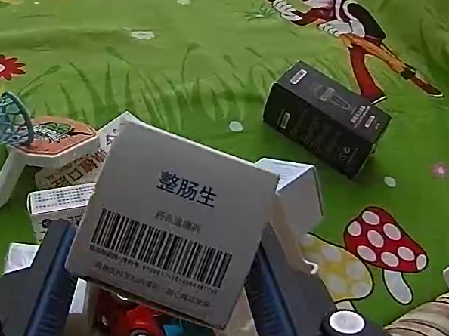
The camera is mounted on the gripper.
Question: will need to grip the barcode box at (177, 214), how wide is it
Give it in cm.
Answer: It's about 3.8 centimetres across.

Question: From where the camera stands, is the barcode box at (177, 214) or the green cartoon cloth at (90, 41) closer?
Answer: That's the barcode box.

